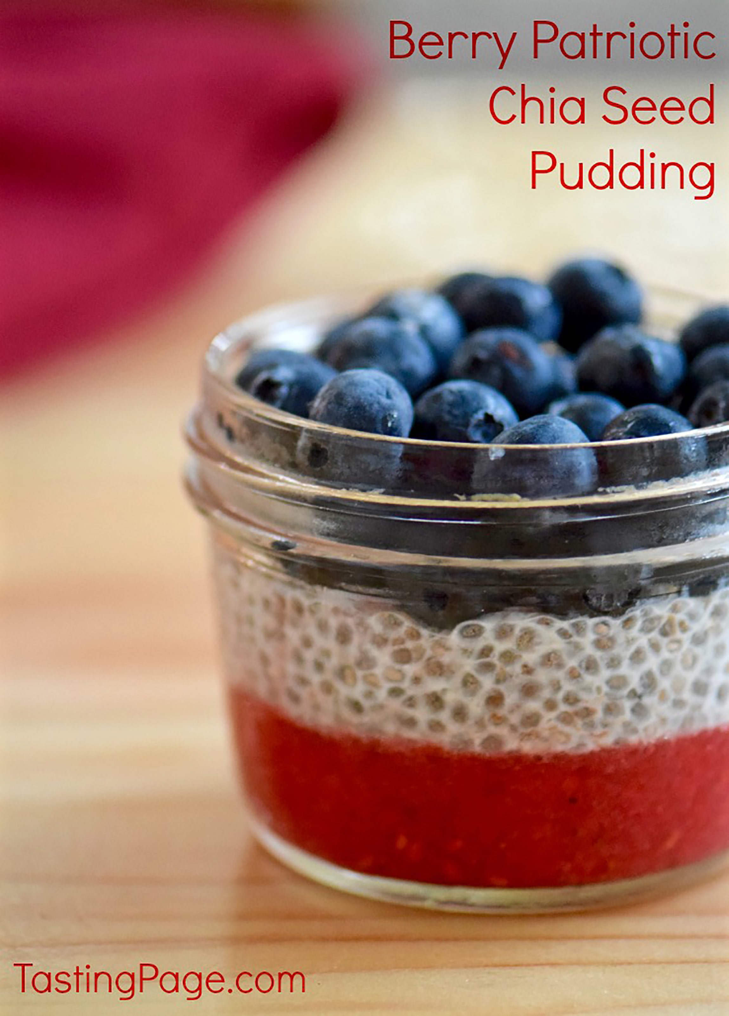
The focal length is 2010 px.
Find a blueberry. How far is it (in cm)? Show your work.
Pixel: (510, 307)
Edge pixels: (458, 298), (560, 315)
Apparent span = sqrt((560 - 458)**2 + (315 - 298)**2) = 103 px
Physical span ~ 1.4 cm
Distance = focal length * physical span / apparent span = 2010 * 1.4 / 103 = 27.3 cm
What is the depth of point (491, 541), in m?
0.222
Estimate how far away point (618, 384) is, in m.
0.244
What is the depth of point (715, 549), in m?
0.229
